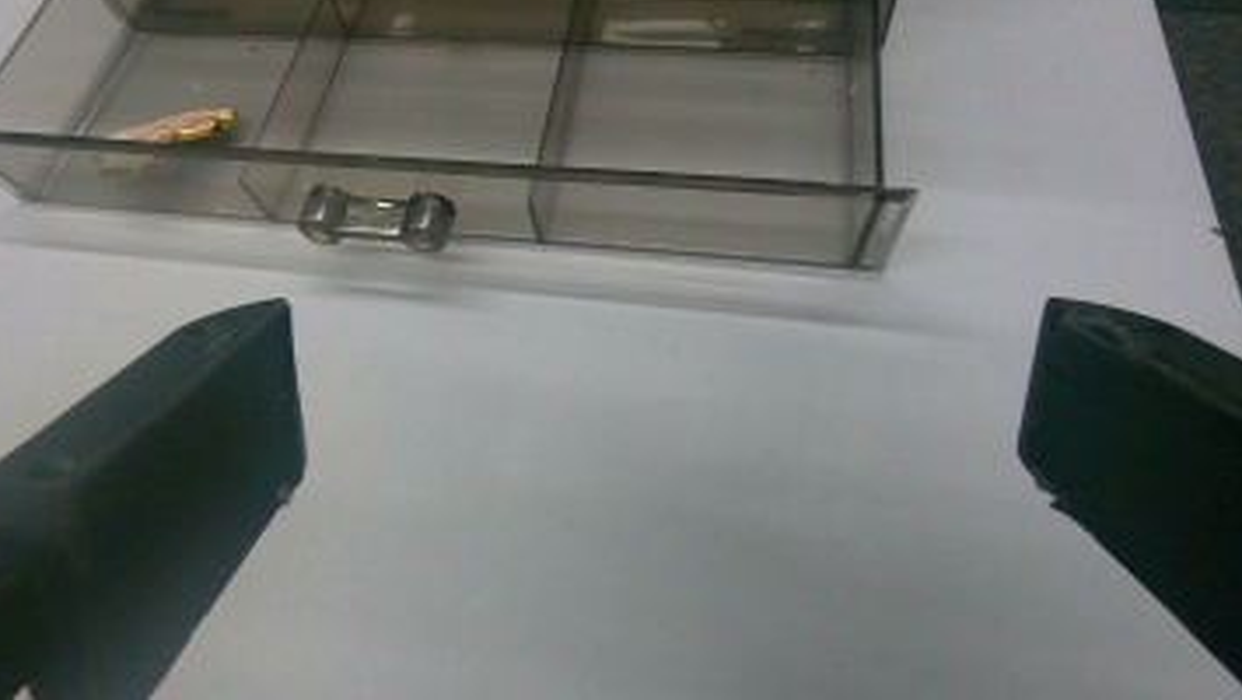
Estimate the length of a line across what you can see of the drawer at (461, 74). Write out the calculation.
Physical size ~ 22.4 cm
Edge pixels: (14, 46), (876, 100)
Size in pixels = sqrt((876 - 14)**2 + (100 - 46)**2) = 864 px
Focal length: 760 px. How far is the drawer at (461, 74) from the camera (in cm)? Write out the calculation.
Distance from the camera = focal length * physical size / size in pixels = 760 * 22.4 / 864 = 19.7 cm
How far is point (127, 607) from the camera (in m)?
0.06
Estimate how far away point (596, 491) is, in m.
0.15
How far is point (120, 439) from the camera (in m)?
0.06
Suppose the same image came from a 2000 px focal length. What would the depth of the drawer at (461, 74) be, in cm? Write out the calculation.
Distance from the camera = focal length * physical size / size in pixels = 2000 * 22.4 / 864 = 51.9 cm
